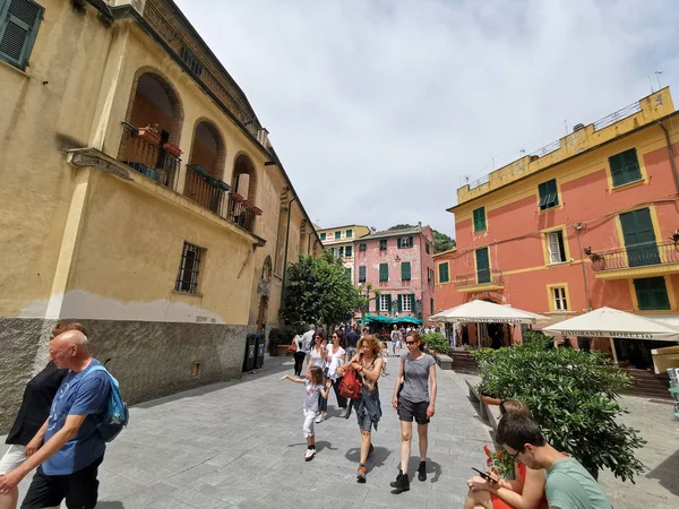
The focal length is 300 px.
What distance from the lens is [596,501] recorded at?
5.82 feet

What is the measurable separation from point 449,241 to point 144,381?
51.3 metres

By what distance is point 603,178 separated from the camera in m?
14.6

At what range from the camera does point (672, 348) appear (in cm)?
796

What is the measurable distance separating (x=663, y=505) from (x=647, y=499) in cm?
13

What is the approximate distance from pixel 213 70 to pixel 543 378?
12946 mm

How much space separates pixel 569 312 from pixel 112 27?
777 inches

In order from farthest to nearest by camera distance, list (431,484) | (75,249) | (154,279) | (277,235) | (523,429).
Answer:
(277,235), (154,279), (75,249), (431,484), (523,429)

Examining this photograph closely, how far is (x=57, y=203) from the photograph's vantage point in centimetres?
556

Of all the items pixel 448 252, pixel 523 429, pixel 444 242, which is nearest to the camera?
pixel 523 429

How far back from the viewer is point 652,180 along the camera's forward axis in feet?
42.7

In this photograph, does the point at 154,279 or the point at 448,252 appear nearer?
the point at 154,279

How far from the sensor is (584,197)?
15.2m

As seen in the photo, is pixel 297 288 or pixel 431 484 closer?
pixel 431 484

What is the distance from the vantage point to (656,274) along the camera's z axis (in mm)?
12219

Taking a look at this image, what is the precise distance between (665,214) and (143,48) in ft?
62.4

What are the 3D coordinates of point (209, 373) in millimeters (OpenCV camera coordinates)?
(-3738, 3444, 8734)

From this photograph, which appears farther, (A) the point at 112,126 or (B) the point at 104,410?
(A) the point at 112,126

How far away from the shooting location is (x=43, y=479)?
7.14 ft

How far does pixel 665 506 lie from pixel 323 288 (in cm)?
1508

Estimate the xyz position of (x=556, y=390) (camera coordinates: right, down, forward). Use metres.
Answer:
(2.29, 1.44, 3.20)

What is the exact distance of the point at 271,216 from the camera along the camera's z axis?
631 inches

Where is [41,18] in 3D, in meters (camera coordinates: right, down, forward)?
(-5.47, -4.33, 5.55)
